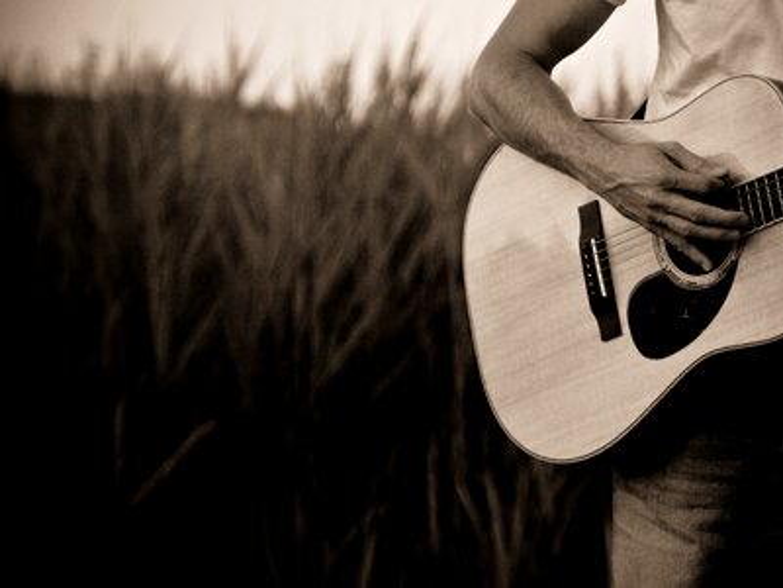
Query: Between the guitar bridge seen at 598,271 and the acoustic guitar seen at 625,281, what's the distance?
Result: 0.04m.
Query: Give me the depth of the acoustic guitar.
Result: 1.37m.
Query: I need the actual distance from the spot at pixel 265,424 to the spot at pixel 564,16, not the on-screen one.
Result: 0.64m.
